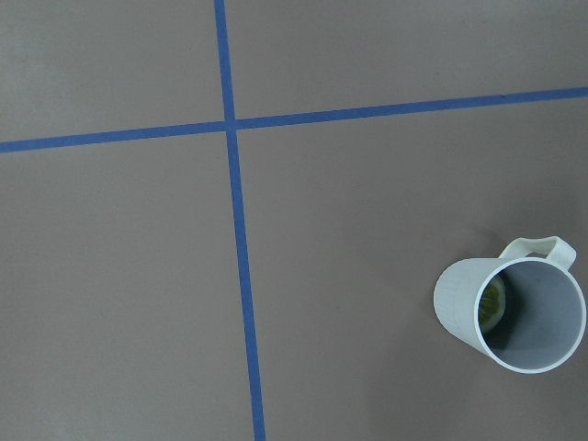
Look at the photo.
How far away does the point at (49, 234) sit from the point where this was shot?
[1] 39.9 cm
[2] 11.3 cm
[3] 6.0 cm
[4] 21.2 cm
[1] 39.9 cm
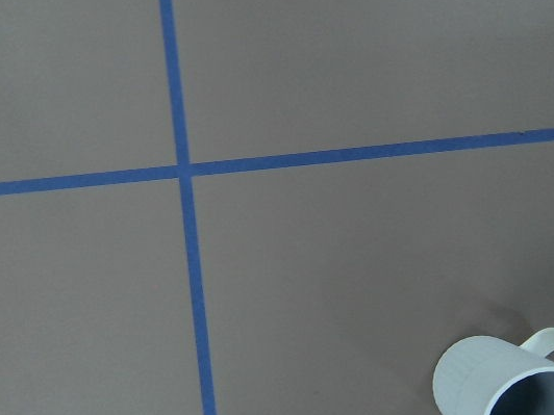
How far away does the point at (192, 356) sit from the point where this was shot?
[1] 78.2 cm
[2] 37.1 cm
[2] 37.1 cm
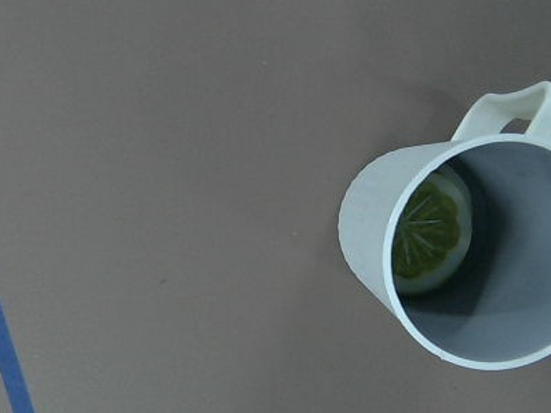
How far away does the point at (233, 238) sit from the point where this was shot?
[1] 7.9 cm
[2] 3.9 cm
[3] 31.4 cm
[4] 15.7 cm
[3] 31.4 cm
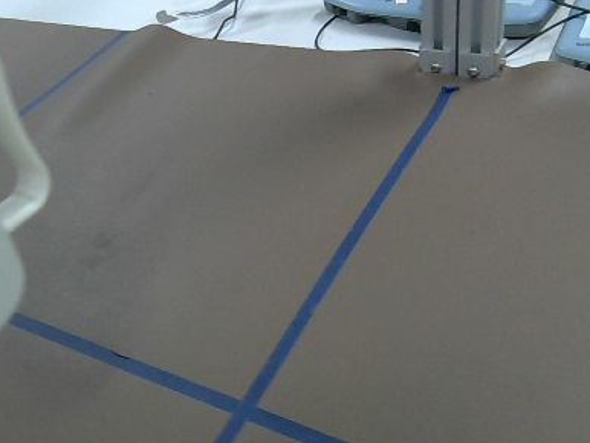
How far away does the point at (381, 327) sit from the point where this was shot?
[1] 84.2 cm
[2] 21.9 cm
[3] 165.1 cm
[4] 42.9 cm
[4] 42.9 cm
